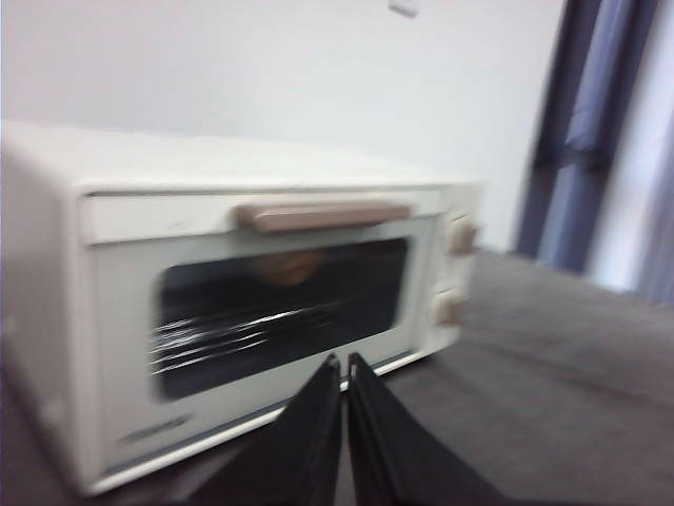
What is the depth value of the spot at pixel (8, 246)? 12.2 in
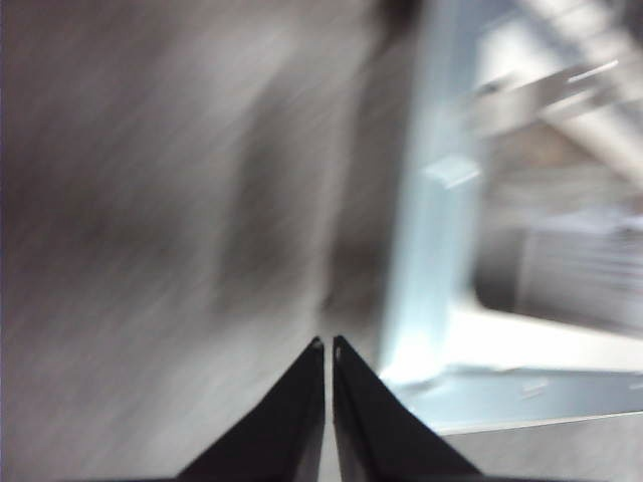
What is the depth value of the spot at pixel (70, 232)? 4.8 in
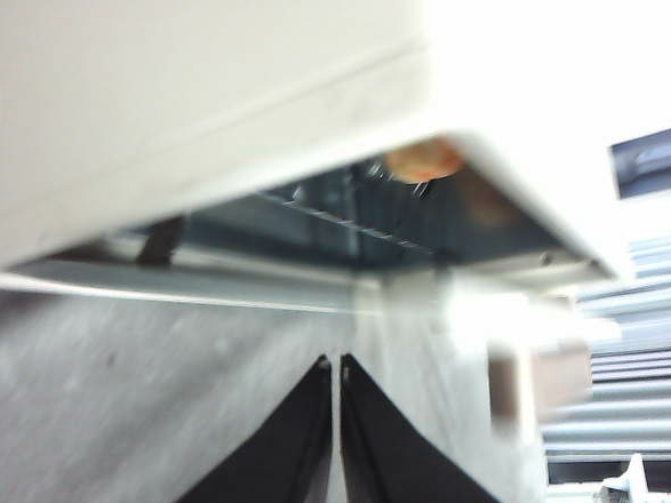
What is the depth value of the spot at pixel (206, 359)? 11.6 in
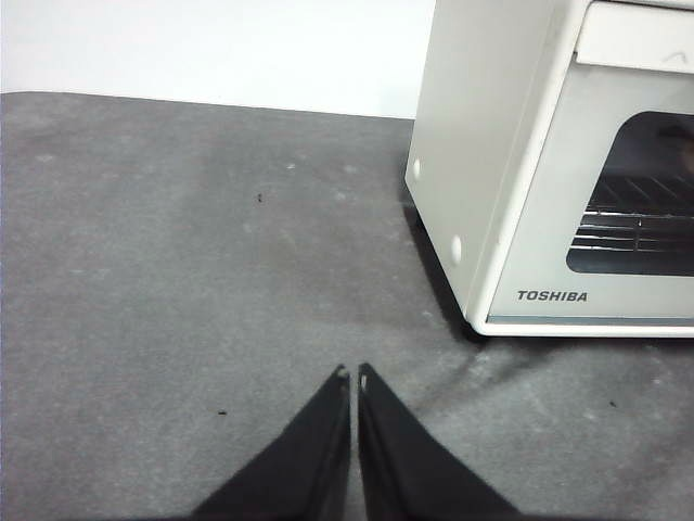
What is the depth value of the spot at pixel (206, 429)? 9.6 in
